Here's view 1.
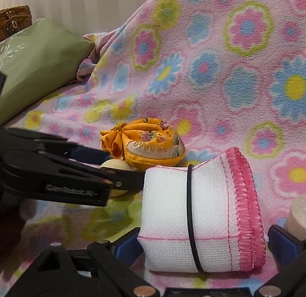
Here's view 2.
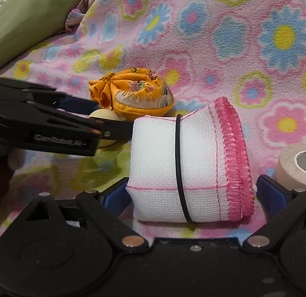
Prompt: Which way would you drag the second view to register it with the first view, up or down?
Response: Down

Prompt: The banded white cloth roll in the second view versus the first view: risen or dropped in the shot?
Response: Risen

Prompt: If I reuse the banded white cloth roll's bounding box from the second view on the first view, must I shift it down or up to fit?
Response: Down

